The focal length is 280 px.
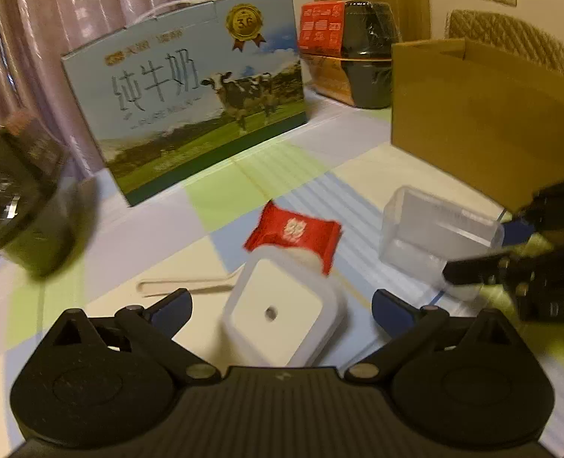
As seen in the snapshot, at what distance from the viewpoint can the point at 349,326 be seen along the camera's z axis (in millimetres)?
176

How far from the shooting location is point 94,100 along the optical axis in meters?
0.213

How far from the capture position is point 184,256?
0.240m

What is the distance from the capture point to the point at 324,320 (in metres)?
0.132

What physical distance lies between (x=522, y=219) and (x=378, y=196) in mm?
145

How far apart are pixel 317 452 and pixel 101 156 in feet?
1.042

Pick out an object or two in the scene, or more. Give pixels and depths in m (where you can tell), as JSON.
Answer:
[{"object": "red candy wrapper", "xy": [294, 234], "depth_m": 0.209}, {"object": "beige stick", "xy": [186, 283]}, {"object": "white square adapter", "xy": [284, 311], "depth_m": 0.144}]

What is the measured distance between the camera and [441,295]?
0.177 metres

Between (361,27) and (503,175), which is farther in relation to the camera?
(361,27)

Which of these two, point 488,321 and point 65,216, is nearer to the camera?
point 488,321

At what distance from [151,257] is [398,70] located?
12.46 inches

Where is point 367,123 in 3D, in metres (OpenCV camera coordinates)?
(0.123, -0.152, 0.370)

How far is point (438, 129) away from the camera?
0.807 ft

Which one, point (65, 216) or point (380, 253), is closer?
point (380, 253)

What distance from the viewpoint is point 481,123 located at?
0.644 ft

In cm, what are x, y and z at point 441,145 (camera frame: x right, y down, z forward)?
(17.1, -8.8, 25.4)

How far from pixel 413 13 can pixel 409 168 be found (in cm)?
70.5

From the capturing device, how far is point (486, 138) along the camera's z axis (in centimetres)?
20.0
